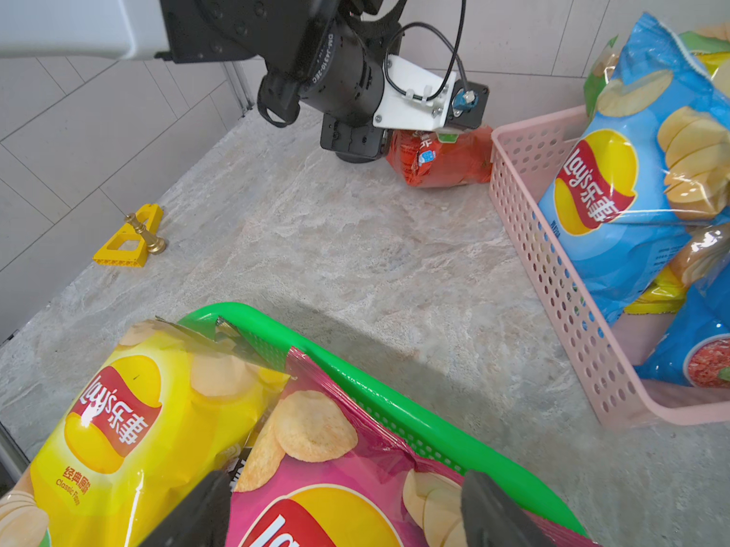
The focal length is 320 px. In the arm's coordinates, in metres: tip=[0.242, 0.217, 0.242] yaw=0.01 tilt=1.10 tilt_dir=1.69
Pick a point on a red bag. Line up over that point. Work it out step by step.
Red bag: at (447, 162)
Spot straight below the gripper: (385, 513)
Offset right in the image: about 0.098 m
Offset up in the image: about 0.364 m
Image right, in the arm's axes = (cos(yaw), sin(yaw)) = (cos(0.01), sin(0.01)) = (1.000, 0.010)
Image up, in the arm's axes = (-sin(yaw), cos(yaw)) = (-0.010, 1.000)
Move = offset right * image right + offset up * image up = 0.098 * (1.000, 0.010) + 0.364 * (-0.010, 1.000) = (0.094, 0.365) m
New position = tip + move = (0.242, 0.217) + (0.094, 0.365) = (0.336, 0.582) m
Length of the move = sqrt(0.094^2 + 0.365^2) = 0.377 m
Already lined up (within 0.02 m)? 0.377 >= 0.02, so no
